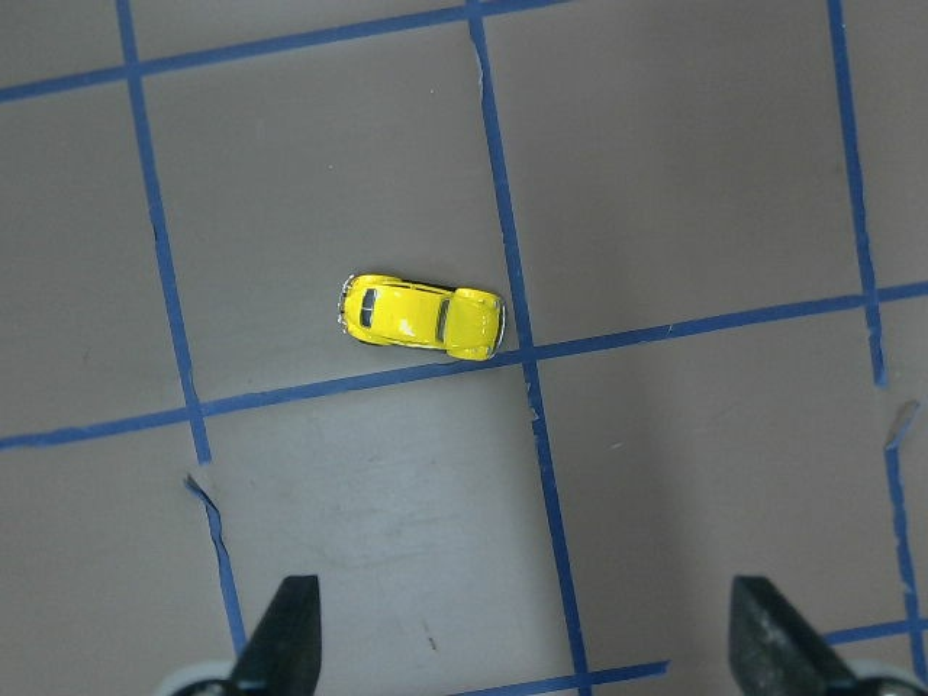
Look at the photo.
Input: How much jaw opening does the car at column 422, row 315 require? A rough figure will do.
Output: Close to 4 cm.
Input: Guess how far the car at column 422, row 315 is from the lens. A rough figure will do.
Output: That's 44 cm.
